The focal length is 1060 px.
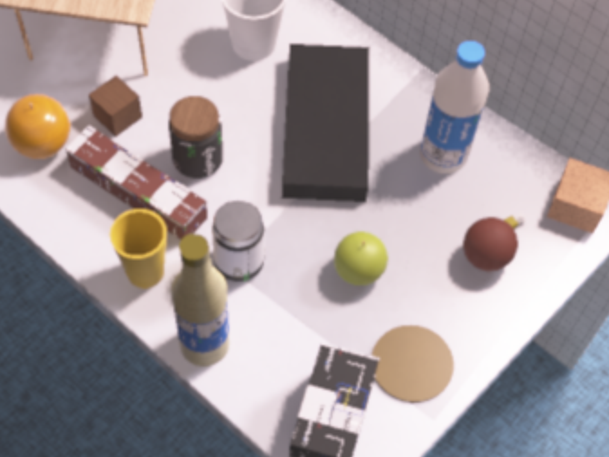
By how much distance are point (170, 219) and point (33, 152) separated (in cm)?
20.0

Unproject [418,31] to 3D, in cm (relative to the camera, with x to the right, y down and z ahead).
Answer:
(18.7, -32.3, 177.5)

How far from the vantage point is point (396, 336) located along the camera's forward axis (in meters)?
1.260

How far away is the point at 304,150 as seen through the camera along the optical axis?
4.446ft

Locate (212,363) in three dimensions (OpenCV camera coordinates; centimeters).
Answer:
(-10.8, 15.9, 123.2)

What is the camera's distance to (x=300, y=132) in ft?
4.492

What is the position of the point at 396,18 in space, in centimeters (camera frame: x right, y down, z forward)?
(15.3, -34.8, 179.5)

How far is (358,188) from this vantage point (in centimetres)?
133.2

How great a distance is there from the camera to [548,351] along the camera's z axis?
2140 mm

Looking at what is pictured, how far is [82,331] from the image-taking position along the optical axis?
212.8 cm

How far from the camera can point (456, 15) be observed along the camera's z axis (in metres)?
1.681

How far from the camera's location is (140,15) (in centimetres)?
132.9

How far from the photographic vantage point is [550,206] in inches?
53.71

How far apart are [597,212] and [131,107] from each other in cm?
60.3
